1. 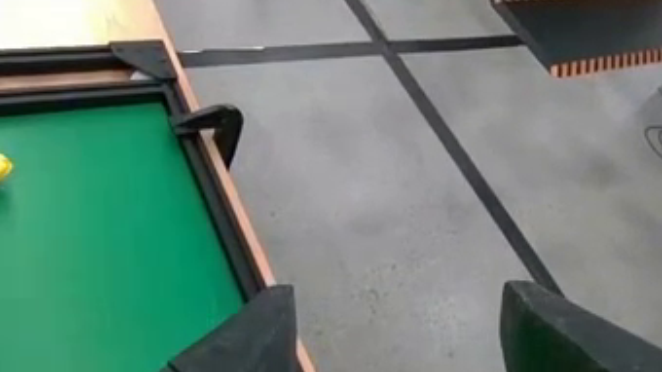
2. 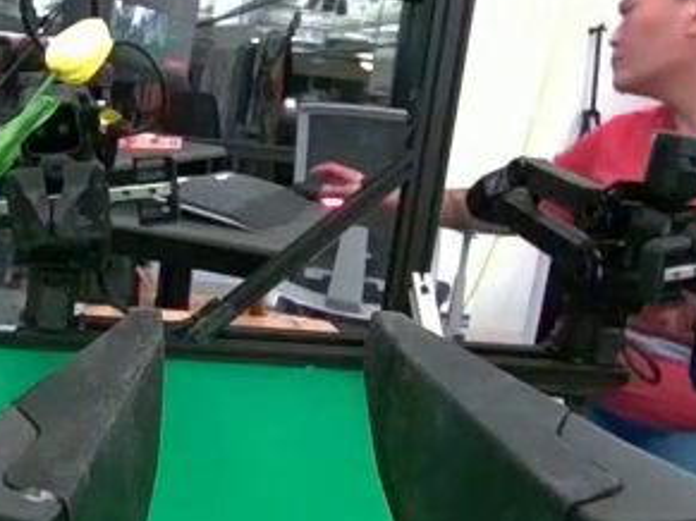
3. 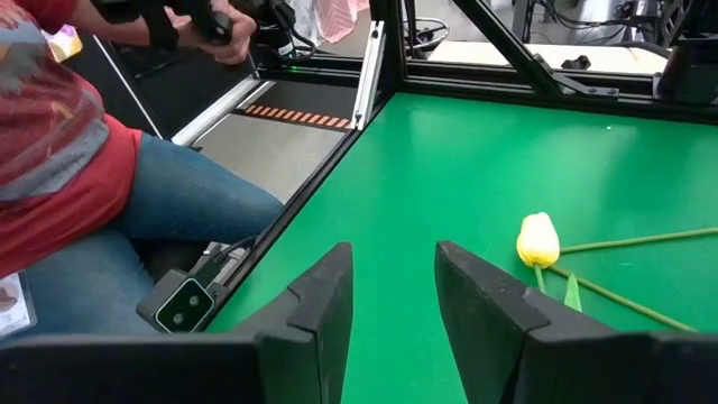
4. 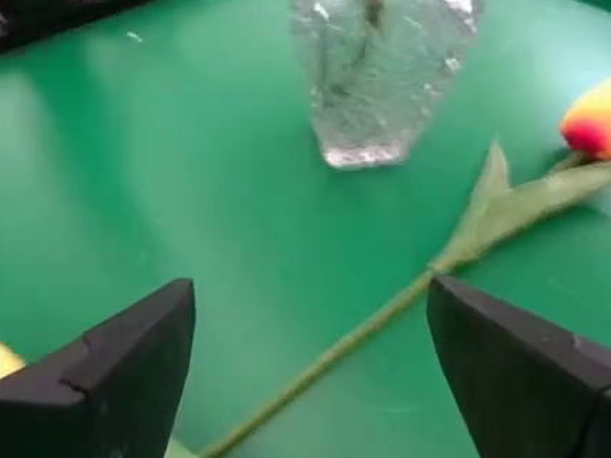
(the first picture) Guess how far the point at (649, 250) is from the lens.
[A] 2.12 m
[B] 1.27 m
A
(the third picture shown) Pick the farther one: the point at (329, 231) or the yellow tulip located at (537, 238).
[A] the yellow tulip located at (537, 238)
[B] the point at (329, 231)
B
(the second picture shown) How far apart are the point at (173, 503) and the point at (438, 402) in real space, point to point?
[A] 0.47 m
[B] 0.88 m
A
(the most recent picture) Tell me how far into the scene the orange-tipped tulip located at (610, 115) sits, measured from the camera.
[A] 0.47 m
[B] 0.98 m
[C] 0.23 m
C
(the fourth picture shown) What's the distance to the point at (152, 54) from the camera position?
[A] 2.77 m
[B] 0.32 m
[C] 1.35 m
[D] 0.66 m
B
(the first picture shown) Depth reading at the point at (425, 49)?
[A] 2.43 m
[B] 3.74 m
A
